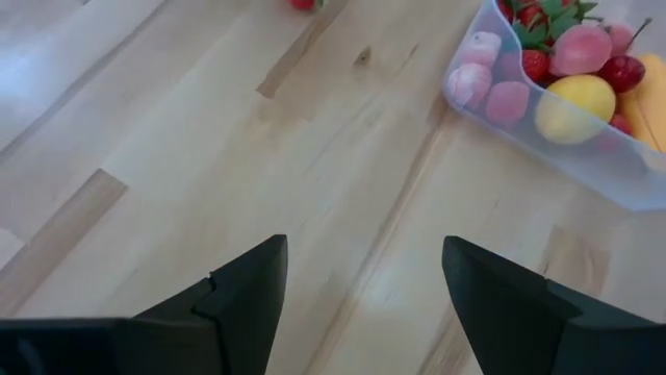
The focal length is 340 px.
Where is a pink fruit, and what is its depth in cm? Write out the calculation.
Position in the image: (584, 46)
Endpoints: (581, 25), (581, 73)
Span in the image = 73 − 25 = 48 px
Physical span ≈ 3.1 cm
Distance from the camera = focal length × physical span / span in the image = 340 × 3.1 / 48 = 22.0 cm
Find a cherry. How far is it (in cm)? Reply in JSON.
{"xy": [622, 69], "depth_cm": 22.1}
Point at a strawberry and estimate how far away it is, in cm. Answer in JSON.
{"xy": [535, 58], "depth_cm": 22.6}
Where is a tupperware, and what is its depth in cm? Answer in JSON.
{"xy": [614, 163], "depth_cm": 21.8}
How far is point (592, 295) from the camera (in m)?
0.215
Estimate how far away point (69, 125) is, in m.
0.202
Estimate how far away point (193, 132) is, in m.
0.211
